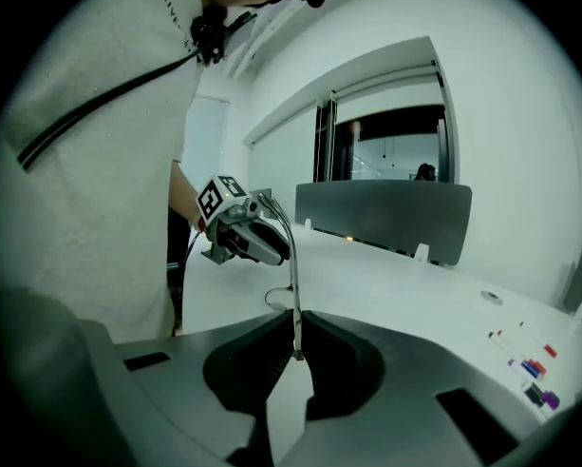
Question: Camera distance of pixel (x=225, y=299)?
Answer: It's 21.0 cm away.

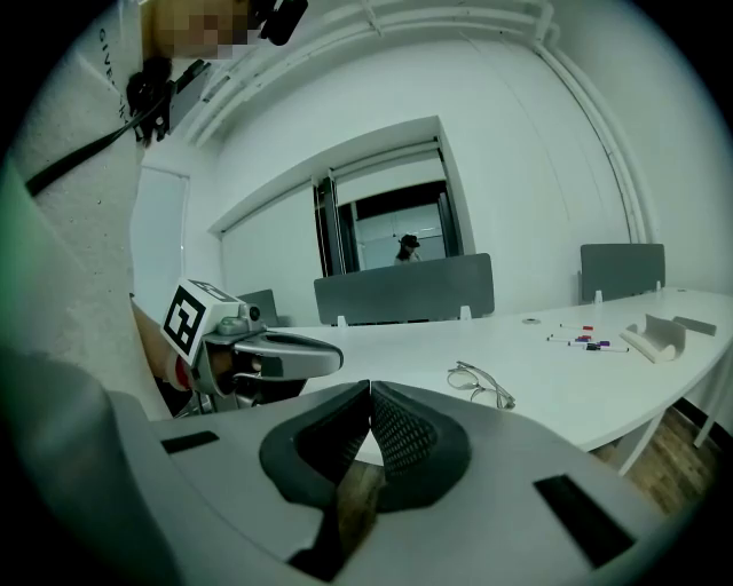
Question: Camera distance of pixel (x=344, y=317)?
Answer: It's 85.0 cm away.

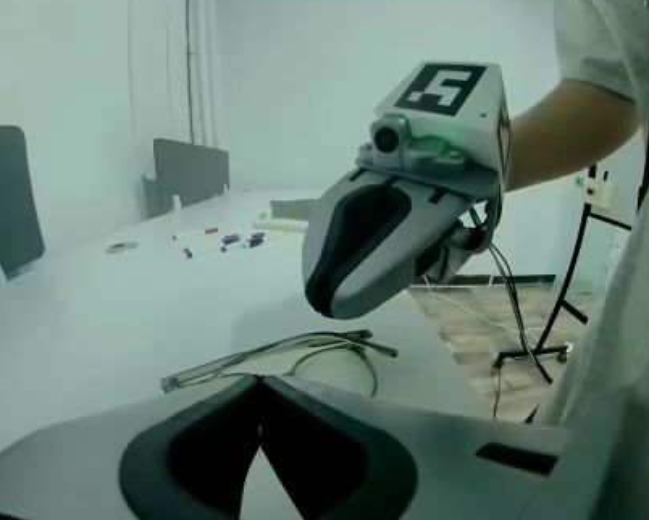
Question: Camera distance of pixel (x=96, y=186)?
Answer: It's 46.4 cm away.

